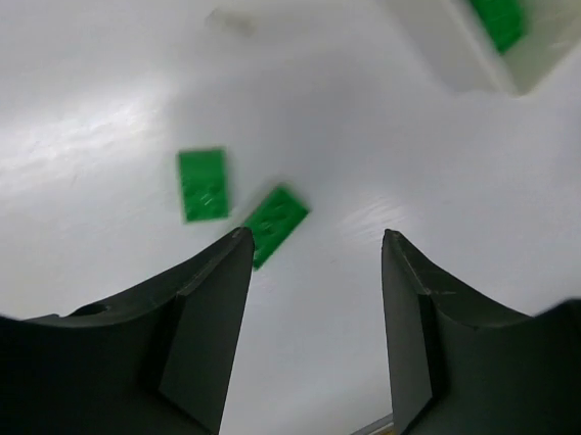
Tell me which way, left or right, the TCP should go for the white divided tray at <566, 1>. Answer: Looks like right.
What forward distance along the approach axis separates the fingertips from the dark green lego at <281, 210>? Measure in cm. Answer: Approx. 10.2 cm.
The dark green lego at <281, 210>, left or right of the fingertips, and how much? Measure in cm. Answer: Roughly 2.9 cm to the left.
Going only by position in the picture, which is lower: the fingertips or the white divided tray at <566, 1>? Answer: The fingertips are lower in the picture.
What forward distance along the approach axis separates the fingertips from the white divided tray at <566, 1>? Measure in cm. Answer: It's 20.6 cm.
